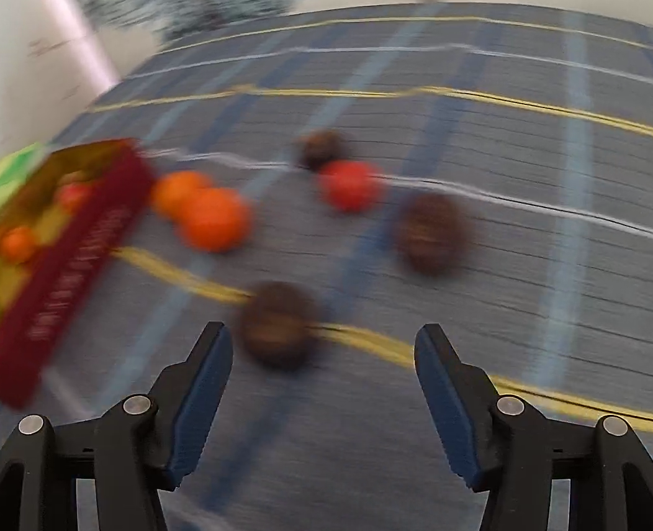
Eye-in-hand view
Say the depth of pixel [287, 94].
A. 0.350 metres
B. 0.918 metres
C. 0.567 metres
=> A.
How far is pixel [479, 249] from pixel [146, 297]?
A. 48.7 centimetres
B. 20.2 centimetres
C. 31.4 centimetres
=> B.
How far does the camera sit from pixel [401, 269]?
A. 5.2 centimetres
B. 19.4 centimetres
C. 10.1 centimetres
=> B.
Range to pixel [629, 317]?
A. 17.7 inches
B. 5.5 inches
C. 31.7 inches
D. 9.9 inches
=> B.
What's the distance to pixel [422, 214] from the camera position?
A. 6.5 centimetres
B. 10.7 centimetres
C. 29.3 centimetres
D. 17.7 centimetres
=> D.
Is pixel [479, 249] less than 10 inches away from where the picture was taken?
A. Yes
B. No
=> A.
